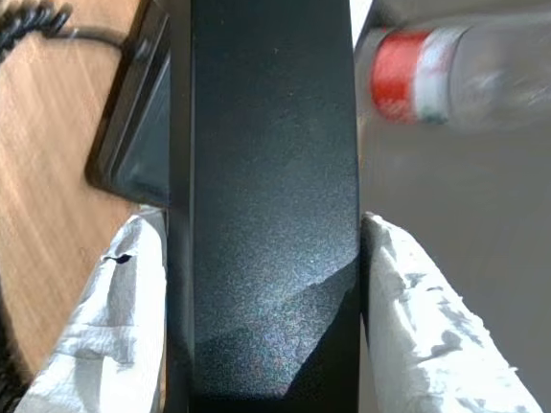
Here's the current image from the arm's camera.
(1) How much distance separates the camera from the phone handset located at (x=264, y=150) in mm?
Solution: About 103 millimeters
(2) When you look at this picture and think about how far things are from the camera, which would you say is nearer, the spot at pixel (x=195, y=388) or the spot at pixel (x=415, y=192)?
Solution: The spot at pixel (x=195, y=388)
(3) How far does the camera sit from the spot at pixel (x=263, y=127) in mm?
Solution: About 104 millimeters
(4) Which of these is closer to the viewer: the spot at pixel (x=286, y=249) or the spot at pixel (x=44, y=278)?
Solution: The spot at pixel (x=286, y=249)
